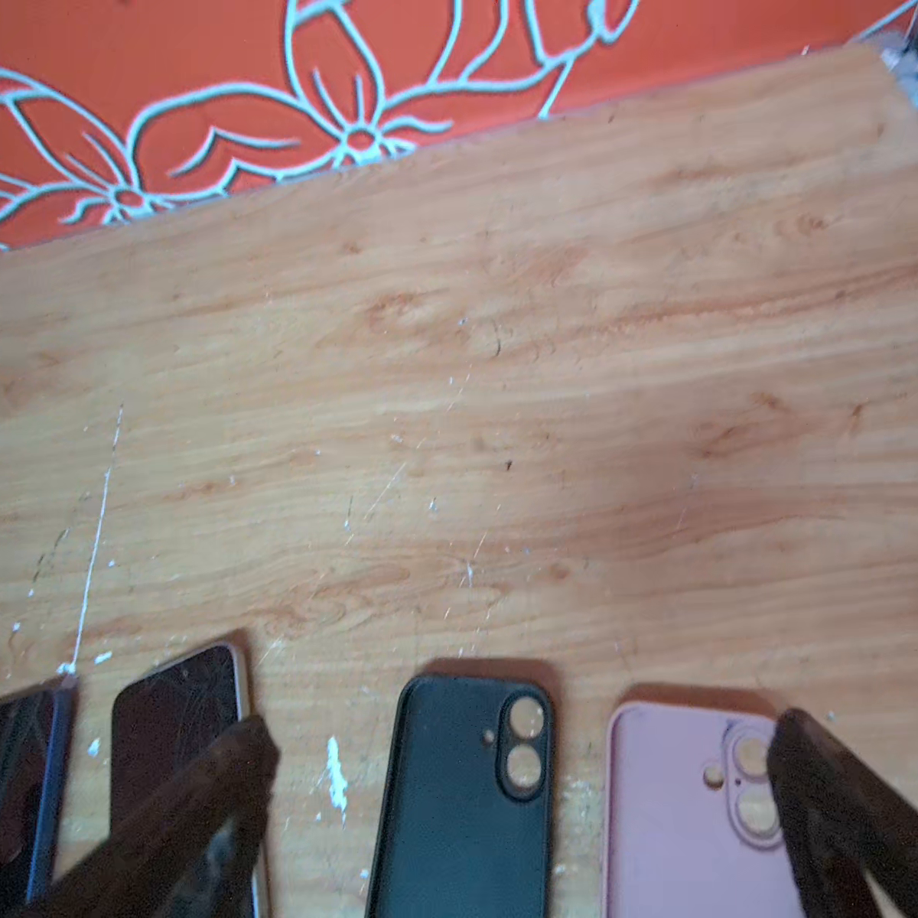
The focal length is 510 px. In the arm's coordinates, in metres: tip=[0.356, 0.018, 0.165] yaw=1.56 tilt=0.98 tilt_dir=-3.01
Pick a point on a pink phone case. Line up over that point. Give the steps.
Pink phone case: at (686, 865)
Where the gripper would land: (598, 747)
Gap right in the picture ≈ 0.032 m
Gap up in the picture ≈ -0.038 m
Picture right, in the arm's axes = (cos(yaw), sin(yaw)) = (cos(1.56), sin(1.56)) = (0.011, 1.000)
Picture up, in the arm's axes = (-sin(yaw), cos(yaw)) = (-1.000, 0.011)
Move = gap right × picture right + gap up × picture up = 0.032 × (0.011, 1.000) + (-0.038) × (-1.000, 0.011) = (0.038, 0.032) m
Goal = tip + move = (0.356, 0.018) + (0.038, 0.032) = (0.394, 0.050) m
Length of the move = √(0.038² + 0.032²) = 0.050 m
Lined up already (within 0.02 m)? 0.050 ≥ 0.02, so no
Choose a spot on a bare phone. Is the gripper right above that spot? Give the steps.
Bare phone: at (186, 702)
Where the gripper would land: (598, 747)
Gap right in the picture ≈ -0.202 m
Gap up in the picture ≈ 0.016 m
Picture right, in the arm's axes = (cos(yaw), sin(yaw)) = (cos(1.56), sin(1.56)) = (0.011, 1.000)
Picture up, in the arm's axes = (-sin(yaw), cos(yaw)) = (-1.000, 0.011)
Move = gap right × picture right + gap up × picture up = -0.202 × (0.011, 1.000) + 0.016 × (-1.000, 0.011) = (-0.018, -0.202) m
Goal = tip + move = (0.356, 0.018) + (-0.018, -0.202) = (0.338, -0.184) m
Length of the move = √((-0.018)² + (-0.202)²) = 0.203 m
Lined up (within 0.02 m)? 0.203 ≥ 0.02, so no
